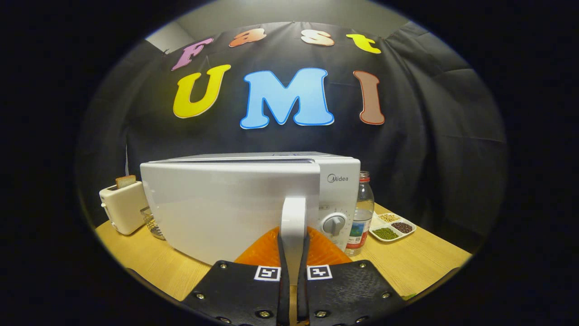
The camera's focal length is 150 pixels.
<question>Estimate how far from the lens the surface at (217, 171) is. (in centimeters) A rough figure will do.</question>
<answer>14 cm.</answer>
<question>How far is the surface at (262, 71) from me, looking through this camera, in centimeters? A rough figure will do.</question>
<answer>49 cm.</answer>
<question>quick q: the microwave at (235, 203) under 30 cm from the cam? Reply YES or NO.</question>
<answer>YES.</answer>
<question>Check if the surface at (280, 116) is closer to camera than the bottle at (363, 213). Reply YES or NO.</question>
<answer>NO.</answer>
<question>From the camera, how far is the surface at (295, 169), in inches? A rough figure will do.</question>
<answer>5 in.</answer>
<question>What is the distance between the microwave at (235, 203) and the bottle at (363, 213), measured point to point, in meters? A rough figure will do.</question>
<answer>0.21 m.</answer>
